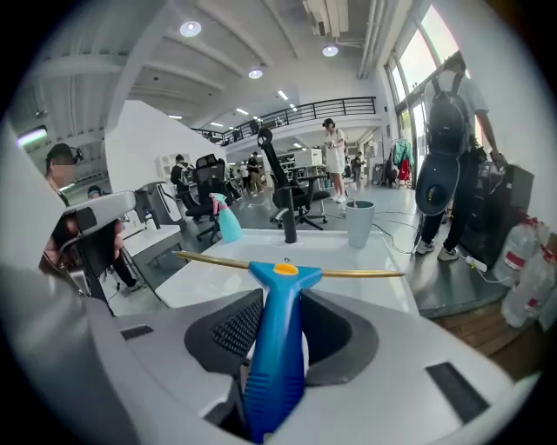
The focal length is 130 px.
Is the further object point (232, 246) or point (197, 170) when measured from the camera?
point (197, 170)

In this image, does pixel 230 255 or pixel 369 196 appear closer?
pixel 230 255

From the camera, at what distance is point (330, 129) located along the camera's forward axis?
2.206 meters

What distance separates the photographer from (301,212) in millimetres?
1704

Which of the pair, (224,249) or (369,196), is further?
(369,196)

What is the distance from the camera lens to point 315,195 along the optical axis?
1.357 m

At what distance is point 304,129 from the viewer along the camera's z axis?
17.287ft

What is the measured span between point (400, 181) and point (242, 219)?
476.9cm

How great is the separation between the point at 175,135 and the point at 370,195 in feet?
19.442

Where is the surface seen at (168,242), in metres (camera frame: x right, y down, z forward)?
(-0.862, 0.134, 0.827)

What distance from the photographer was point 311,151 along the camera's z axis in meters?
1.938

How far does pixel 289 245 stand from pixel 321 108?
6.941 m

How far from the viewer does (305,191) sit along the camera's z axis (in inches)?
56.75

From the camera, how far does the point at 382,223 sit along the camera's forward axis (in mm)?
1628

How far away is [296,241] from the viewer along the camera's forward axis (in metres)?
0.480

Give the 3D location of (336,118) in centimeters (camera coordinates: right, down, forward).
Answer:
(238.6, -459.3, 456.6)

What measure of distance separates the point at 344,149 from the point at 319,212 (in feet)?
4.543
